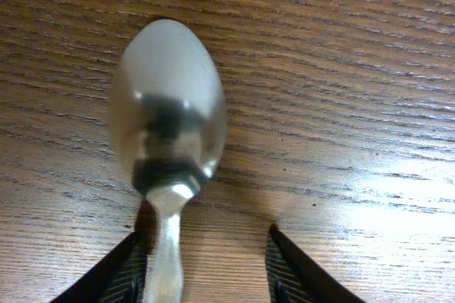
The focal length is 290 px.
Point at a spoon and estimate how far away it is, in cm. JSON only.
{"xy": [167, 99], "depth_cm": 6.8}
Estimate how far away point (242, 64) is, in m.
0.071
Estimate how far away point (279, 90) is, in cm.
7.4
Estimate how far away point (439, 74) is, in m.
0.071
